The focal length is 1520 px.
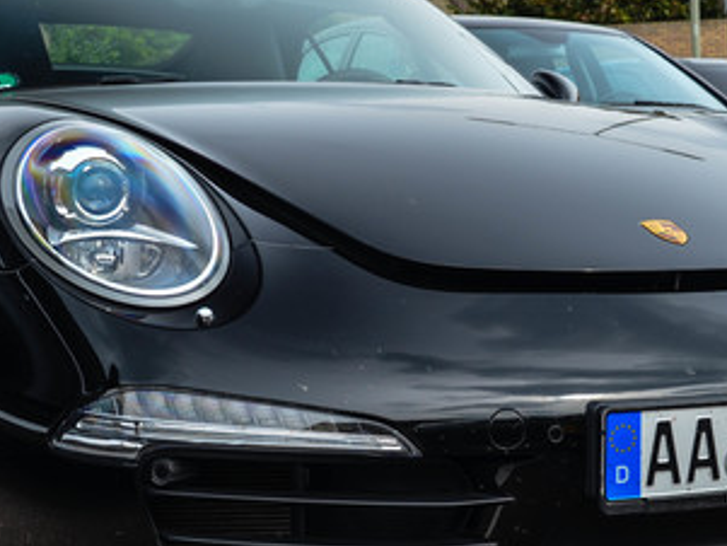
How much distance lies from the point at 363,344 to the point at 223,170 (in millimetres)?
438

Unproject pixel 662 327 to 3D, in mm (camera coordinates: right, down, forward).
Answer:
(408, 74, 2066)

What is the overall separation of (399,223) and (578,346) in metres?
0.33

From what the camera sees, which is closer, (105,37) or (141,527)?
(141,527)

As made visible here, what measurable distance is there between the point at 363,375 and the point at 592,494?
13.0 inches

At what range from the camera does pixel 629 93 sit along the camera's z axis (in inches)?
257

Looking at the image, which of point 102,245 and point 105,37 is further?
point 105,37

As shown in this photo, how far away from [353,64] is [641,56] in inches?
145

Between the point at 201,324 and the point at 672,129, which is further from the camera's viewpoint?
the point at 672,129

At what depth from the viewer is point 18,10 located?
10.4ft

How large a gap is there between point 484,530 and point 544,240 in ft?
1.50

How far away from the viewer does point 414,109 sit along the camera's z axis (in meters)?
2.71

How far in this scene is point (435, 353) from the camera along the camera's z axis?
1.96 meters

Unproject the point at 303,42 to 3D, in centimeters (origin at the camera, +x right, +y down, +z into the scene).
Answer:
(-13, -50, 329)

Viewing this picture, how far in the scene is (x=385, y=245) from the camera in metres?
2.11

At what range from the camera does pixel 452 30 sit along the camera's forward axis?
12.0ft

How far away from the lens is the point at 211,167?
2.26m

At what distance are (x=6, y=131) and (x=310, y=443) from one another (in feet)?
2.66

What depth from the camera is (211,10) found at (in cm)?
327

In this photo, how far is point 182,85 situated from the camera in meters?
2.86

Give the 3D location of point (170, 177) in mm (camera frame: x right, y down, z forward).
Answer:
(-283, -140, 2219)
